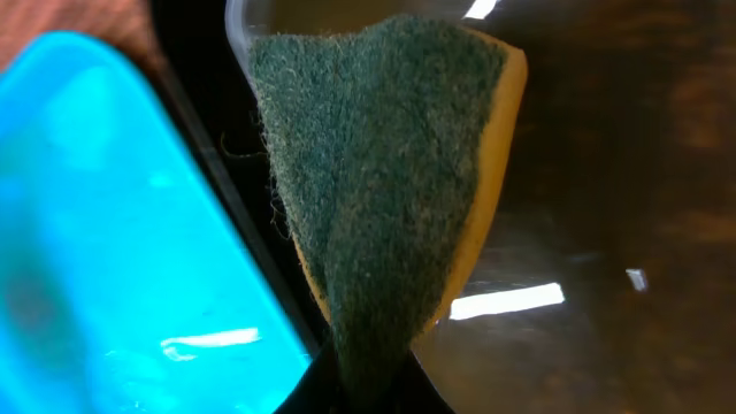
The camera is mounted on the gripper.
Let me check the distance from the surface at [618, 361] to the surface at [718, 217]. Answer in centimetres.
About 6.7 centimetres
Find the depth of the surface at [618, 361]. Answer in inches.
About 5.8 inches
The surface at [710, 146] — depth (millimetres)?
About 112 millimetres
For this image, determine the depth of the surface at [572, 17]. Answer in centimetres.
About 11.1 centimetres
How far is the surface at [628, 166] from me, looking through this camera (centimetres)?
About 12.1 centimetres
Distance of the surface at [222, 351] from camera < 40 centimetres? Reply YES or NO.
YES
